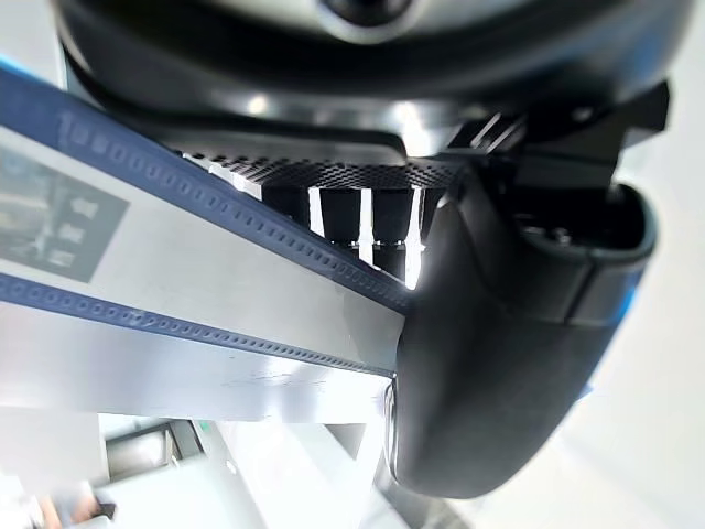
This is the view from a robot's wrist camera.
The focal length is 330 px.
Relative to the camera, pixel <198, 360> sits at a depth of 0.08 metres.
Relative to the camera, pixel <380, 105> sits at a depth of 0.04 metres.
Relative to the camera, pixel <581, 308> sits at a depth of 0.04 metres.
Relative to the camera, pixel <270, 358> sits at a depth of 0.09 metres.
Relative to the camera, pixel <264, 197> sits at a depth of 0.09 metres.
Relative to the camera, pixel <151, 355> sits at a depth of 0.07 metres.
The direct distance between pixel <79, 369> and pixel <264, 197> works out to 0.06 metres.
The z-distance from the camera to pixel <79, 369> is 0.07 metres.
